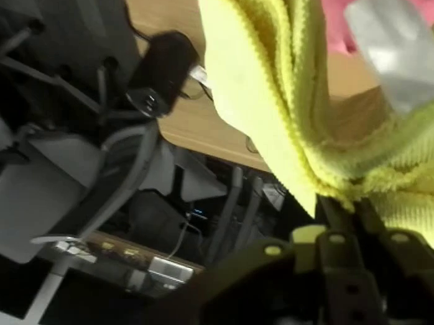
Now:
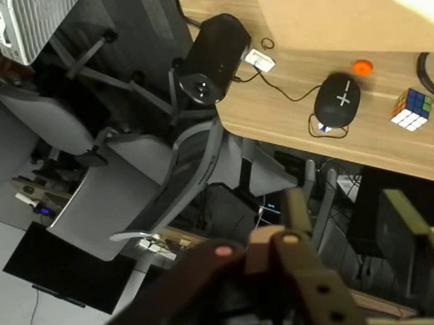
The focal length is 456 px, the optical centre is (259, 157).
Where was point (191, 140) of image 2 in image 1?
[122, 143]
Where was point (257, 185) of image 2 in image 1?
[189, 192]
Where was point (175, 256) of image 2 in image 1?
[95, 259]
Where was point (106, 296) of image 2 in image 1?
[18, 301]
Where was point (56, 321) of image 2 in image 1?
out of view
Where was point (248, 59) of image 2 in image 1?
[194, 75]
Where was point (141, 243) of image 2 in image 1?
[59, 245]
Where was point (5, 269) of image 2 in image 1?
out of view
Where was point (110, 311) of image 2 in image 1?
[22, 316]
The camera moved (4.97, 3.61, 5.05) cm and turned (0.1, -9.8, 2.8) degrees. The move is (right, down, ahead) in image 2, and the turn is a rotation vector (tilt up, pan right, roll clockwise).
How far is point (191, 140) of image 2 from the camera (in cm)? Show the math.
In image 1: (122, 143)
Lens distortion: small
Without the rotation = (122, 143) rotated by (-0.1, 9.8, -2.8) degrees = (203, 149)
Disparity in x = 203 - 191 = 12 px
Pixels from centre = 203 - 259 = -56 px
Depth = (focal length * move right - pixels from centre * move ahead) / disparity = (456 * 4.97 - (-56) * 5.05) / 12 = (2266.32 - (-282.8)) / 12 = 2549.12 / 12 = 212.4 cm
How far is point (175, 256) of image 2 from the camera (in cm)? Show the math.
In image 1: (95, 259)
Lens distortion: small
Without the rotation = (95, 259) rotated by (-0.1, 9.8, -2.8) degrees = (184, 261)
Disparity in x = 184 - 175 = 9 px, too small to triangulate
Estimated depth ~ 308.2 cm
